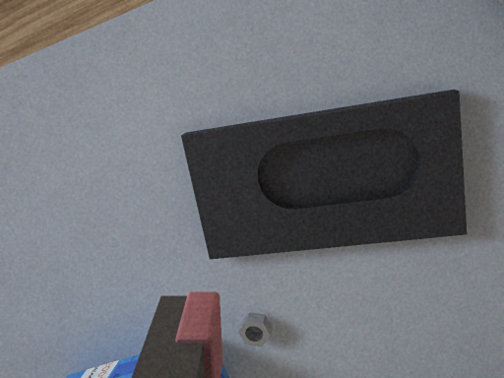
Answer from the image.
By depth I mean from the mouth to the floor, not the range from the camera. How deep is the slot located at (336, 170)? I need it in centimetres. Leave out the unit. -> 0.6
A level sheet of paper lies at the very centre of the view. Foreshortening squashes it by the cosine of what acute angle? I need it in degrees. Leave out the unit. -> 20
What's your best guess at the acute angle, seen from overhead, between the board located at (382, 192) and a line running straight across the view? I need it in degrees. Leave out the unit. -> 11
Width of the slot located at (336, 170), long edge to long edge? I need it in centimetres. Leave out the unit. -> 3.4
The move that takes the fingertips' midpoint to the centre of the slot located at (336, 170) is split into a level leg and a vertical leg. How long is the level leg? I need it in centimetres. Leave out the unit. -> 2.0
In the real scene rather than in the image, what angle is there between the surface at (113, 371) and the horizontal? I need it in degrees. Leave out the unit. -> 90
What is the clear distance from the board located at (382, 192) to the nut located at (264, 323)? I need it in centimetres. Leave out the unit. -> 3.9
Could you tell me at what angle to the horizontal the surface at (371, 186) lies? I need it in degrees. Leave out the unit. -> 0
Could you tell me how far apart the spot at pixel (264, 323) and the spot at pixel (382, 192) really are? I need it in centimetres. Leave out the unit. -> 9.8
